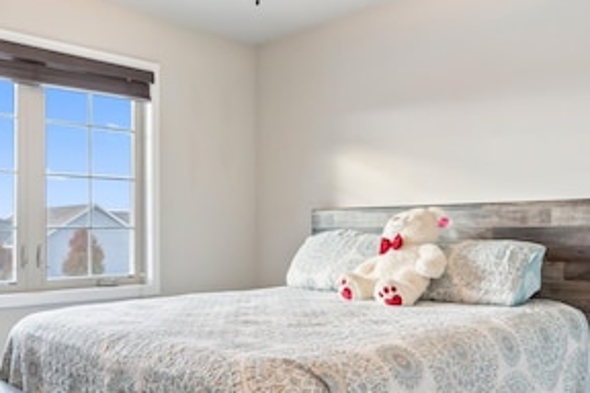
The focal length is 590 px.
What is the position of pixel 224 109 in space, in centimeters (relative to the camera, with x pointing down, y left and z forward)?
(-61, 52, 414)

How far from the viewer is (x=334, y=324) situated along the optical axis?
2059 millimetres

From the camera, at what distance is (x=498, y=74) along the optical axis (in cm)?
324

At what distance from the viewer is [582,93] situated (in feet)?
9.80

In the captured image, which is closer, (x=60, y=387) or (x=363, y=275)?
(x=60, y=387)

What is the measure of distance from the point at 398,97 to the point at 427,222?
946mm

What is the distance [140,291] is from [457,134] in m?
2.05

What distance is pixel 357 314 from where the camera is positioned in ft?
7.59

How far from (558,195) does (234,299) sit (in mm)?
1630

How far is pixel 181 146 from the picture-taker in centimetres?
384

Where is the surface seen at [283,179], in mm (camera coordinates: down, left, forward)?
(-116, 103, 4209)

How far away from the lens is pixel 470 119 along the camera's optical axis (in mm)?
3314

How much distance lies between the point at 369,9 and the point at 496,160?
124cm

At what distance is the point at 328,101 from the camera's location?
396 cm

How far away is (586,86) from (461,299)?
3.85 ft

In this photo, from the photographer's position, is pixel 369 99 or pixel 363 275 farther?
pixel 369 99

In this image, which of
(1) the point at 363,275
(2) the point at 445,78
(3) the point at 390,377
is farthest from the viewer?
(2) the point at 445,78

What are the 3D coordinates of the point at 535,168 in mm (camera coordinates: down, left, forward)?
(-127, -1157, 3096)

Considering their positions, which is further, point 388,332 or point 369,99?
point 369,99

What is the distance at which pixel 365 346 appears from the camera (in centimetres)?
166

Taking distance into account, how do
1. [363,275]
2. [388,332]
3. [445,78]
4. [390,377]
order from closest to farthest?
[390,377] → [388,332] → [363,275] → [445,78]

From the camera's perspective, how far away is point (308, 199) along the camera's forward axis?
405 cm

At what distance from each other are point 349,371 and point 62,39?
2.61m
